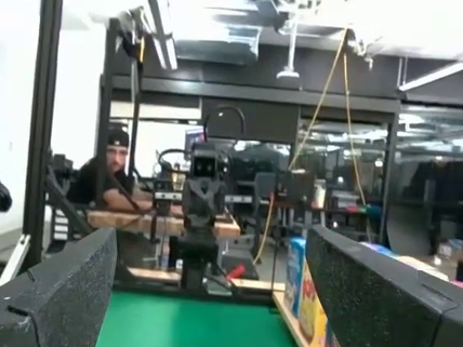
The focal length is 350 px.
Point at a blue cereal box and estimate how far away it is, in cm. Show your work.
Position in the image: (295, 248)
Endpoints: (291, 311), (299, 237)
Size in the image = √((299 − 291)² + (311 − 237)²) = 74 px
Actual size ≈ 12.6 cm
Depth = focal length × actual size ÷ size in the image = 350 × 12.6 ÷ 74 = 59.6 cm
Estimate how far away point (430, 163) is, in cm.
466.7
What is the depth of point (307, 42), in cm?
439.9
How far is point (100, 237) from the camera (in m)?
0.10
